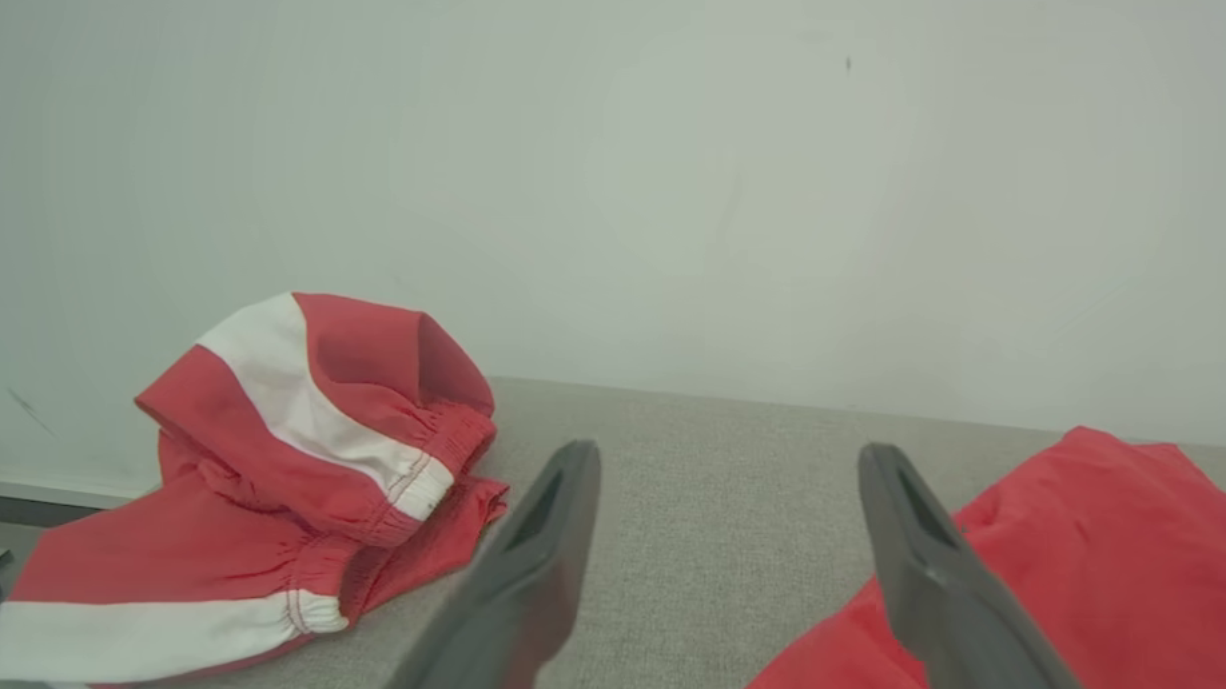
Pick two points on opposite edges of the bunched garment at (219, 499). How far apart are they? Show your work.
Actual span ≈ 10.6 cm
Edge pixels: (156, 381), (297, 643)
Span in pixels = √((297 - 156)² + (643 - 381)²) = 298 px
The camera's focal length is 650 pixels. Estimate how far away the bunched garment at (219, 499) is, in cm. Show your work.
Depth = focal length × actual span / span in pixels = 650 × 10.6 / 298 = 23.1 cm
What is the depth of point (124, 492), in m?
0.74
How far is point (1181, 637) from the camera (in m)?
0.26
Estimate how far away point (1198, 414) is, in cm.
66.5
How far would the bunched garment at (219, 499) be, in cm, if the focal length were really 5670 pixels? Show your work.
Depth = focal length × actual span / span in pixels = 5670 × 10.6 / 298 = 201.7 cm
